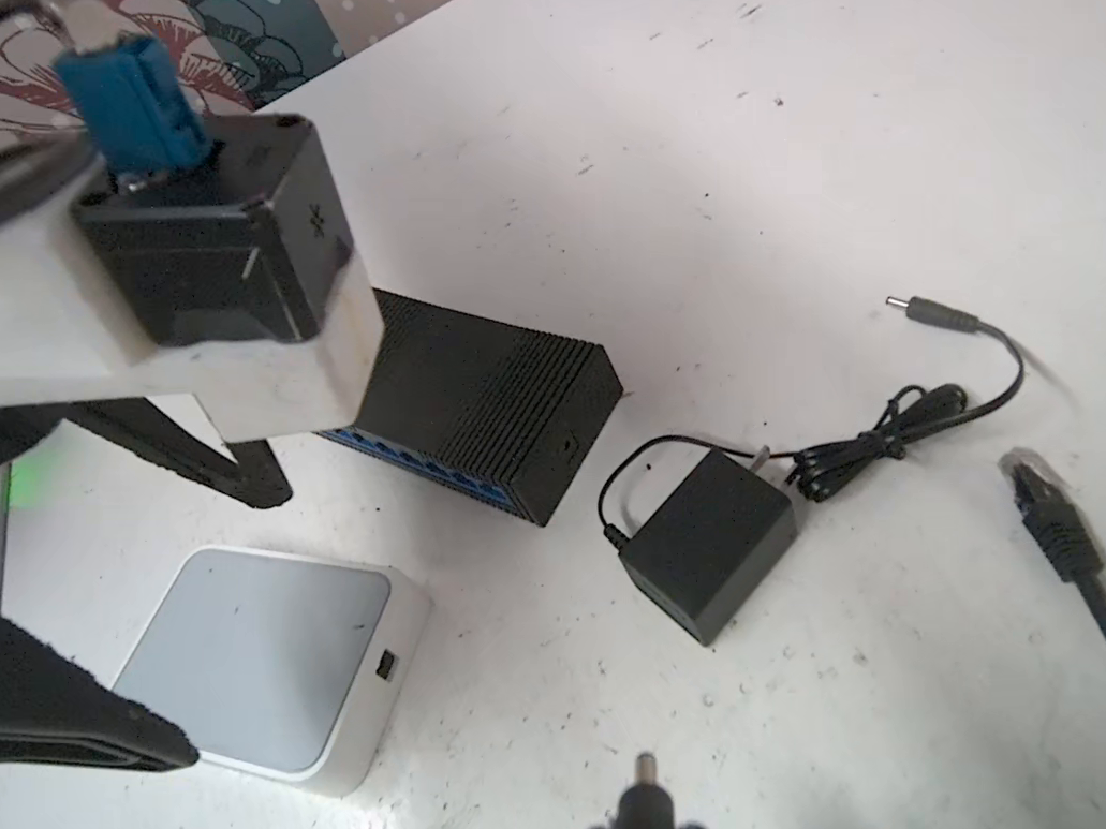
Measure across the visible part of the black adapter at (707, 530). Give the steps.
True span: about 5.0 cm
Opposite edges: (649, 597), (756, 475)
Span in the image = sqrt((756 - 649)^2 + (597 - 475)^2) = 162 px
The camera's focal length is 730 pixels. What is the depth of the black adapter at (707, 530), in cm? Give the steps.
Depth = focal length * true span / span in the image = 730 * 5.0 / 162 = 22.5 cm
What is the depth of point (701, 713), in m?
0.225
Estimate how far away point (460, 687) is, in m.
0.251
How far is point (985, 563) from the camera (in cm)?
22.8
